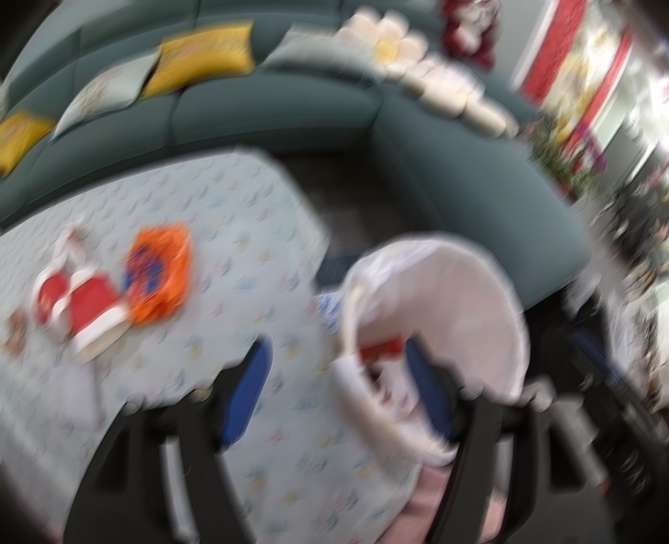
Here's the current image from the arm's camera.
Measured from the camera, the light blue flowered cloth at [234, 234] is 29.4cm away.
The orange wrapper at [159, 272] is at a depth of 23.6cm.
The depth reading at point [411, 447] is 17.9cm.
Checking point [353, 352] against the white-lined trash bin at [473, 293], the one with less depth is point [353, 352].
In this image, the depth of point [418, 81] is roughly 74.1cm.
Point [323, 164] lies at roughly 109.3cm from the camera.
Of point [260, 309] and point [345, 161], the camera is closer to point [260, 309].
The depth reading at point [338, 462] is 18.6cm.
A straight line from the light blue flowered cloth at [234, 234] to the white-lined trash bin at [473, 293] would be 33.4cm long.
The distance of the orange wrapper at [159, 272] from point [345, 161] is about 105.9cm.
